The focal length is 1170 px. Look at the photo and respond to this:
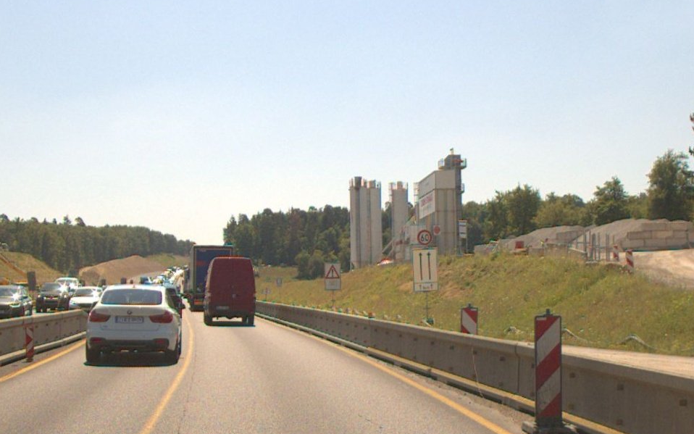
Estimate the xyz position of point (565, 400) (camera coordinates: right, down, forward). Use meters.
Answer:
(2.48, 1.98, 13.24)

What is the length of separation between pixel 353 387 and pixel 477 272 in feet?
175

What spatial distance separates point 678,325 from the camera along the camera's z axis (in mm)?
37346

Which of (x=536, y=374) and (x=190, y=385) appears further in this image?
(x=190, y=385)

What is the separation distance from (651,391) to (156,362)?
14.2 m

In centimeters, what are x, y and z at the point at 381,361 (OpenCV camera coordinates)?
(71, 284, 2410)

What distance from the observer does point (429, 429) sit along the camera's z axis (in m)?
12.7

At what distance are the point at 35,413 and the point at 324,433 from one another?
3.92 m

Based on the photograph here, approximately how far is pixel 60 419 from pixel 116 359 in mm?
10875

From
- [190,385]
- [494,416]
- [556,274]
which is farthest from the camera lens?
[556,274]

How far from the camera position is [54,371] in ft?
67.4

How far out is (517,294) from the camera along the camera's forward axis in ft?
191

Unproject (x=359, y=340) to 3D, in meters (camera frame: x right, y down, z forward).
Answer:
(0.31, 2.93, 29.00)

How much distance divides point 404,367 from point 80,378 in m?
6.31

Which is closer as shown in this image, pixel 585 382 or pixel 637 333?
pixel 585 382

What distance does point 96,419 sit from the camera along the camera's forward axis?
13.2m

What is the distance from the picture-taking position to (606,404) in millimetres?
12015

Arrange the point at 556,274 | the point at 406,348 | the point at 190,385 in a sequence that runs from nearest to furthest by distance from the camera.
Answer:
the point at 190,385
the point at 406,348
the point at 556,274

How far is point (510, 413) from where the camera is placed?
14.3 meters

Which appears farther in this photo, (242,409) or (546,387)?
(242,409)

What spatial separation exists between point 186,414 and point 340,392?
3554mm

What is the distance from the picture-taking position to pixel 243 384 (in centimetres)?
1815

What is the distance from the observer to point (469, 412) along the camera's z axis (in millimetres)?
14363
